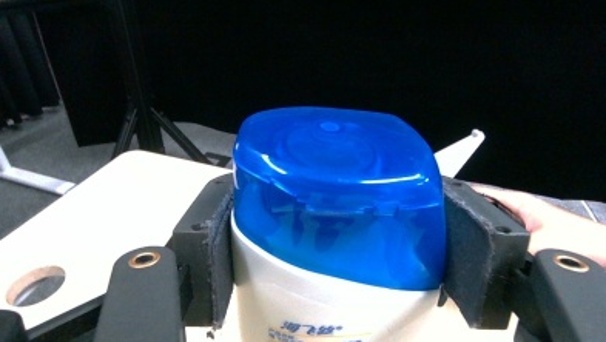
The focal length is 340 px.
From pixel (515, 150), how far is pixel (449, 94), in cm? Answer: 27.4
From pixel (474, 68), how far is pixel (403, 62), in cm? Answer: 19.7
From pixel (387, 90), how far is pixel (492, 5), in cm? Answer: 34.5
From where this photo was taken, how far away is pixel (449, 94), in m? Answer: 1.006
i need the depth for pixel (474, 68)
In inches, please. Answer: 37.3
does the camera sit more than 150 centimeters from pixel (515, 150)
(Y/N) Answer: N
